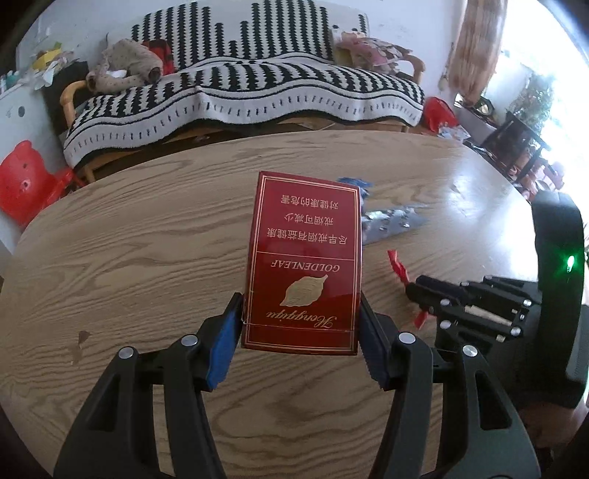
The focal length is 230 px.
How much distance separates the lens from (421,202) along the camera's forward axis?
0.922 ft

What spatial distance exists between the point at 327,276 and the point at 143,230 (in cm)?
22.0

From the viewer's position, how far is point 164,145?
0.693m

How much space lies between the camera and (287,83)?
0.681m

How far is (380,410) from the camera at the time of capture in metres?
0.126

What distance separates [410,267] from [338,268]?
0.466ft

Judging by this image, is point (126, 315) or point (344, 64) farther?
point (344, 64)

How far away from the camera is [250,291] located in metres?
0.103

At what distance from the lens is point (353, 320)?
0.339 feet

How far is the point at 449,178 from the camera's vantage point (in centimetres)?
34.1

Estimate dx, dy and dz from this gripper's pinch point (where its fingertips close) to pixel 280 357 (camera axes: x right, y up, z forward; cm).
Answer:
(-1.0, -5.4, 2.2)

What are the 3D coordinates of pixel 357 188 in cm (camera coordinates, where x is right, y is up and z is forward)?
(3.5, 2.8, 12.1)

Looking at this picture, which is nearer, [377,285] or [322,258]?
[322,258]

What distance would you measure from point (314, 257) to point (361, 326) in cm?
4.1

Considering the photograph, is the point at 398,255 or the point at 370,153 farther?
the point at 370,153

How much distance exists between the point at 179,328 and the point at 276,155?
0.266m

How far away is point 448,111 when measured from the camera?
161.8 centimetres

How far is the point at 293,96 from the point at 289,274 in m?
0.816

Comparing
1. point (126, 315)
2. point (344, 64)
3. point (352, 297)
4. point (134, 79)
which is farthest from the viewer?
point (344, 64)

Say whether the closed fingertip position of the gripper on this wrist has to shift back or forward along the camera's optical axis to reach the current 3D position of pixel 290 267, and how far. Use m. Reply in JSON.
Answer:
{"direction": "back", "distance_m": 0.024}

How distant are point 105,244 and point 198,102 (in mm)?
632

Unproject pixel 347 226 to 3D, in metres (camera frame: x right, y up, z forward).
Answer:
(0.027, 0.006, 0.115)

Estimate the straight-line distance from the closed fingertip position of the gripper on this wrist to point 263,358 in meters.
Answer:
0.063

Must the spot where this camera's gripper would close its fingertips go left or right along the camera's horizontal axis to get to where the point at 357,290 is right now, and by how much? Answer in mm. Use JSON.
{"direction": "right", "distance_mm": 31}

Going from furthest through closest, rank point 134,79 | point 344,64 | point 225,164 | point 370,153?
1. point 344,64
2. point 134,79
3. point 370,153
4. point 225,164

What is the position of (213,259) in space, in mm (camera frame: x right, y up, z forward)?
(-76, -20, 202)

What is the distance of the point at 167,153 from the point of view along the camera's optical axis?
71.4 centimetres
